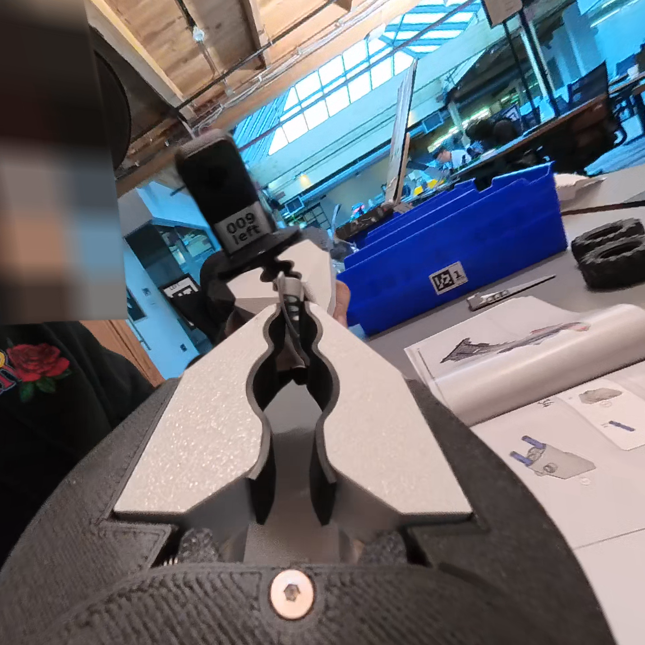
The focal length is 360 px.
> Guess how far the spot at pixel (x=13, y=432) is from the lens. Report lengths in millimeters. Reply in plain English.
The z-distance from the camera to the spot at pixel (x=13, y=432) is 259 mm.
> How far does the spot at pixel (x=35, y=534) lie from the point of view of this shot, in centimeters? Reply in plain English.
The range from the camera to the spot at pixel (x=35, y=534) is 5.5 cm.
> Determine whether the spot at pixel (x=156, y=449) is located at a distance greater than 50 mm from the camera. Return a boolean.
true
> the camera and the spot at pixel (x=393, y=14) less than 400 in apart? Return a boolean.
true
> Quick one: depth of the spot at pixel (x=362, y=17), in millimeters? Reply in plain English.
The spot at pixel (x=362, y=17) sits 4631 mm from the camera.
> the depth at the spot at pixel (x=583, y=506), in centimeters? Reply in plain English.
The spot at pixel (x=583, y=506) has a depth from the camera of 16.1 cm.
